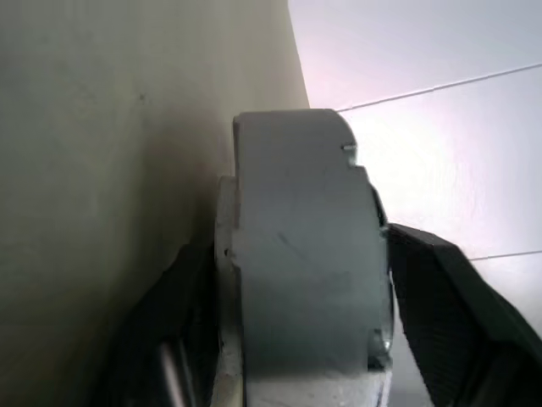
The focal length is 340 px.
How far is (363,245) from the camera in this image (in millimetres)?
70

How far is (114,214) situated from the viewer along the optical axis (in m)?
0.08

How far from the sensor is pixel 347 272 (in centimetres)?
6.8

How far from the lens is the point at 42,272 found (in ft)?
0.20

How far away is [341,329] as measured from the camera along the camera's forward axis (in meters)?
0.07

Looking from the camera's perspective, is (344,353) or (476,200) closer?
(344,353)

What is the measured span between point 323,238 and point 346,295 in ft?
0.04

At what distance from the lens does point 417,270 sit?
0.08 m

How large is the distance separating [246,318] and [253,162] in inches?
1.37

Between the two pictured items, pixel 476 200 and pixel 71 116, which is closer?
pixel 71 116

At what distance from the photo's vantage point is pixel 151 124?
0.10 meters

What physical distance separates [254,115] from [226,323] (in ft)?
0.18

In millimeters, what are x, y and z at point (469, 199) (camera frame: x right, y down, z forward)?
(391, -10, 663)

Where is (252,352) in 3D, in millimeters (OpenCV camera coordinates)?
(-4, 28, 64)

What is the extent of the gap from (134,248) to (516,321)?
0.08 metres

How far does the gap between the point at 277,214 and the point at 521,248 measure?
767 millimetres

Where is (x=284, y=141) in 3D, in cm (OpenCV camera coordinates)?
(0.3, -1.6, 8.3)

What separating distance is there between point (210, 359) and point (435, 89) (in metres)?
0.65

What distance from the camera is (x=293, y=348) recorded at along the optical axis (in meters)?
0.07

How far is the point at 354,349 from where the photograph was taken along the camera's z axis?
6.5cm
